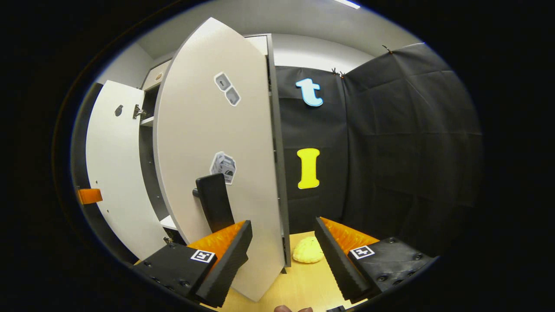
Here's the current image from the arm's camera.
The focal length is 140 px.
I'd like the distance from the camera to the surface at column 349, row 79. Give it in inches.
34.5

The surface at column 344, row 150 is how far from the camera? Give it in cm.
101.2

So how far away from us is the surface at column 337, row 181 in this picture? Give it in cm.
102.4

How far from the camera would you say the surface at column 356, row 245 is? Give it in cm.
7.2

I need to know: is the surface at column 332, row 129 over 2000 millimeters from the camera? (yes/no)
No

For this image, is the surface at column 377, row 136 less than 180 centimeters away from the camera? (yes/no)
Yes

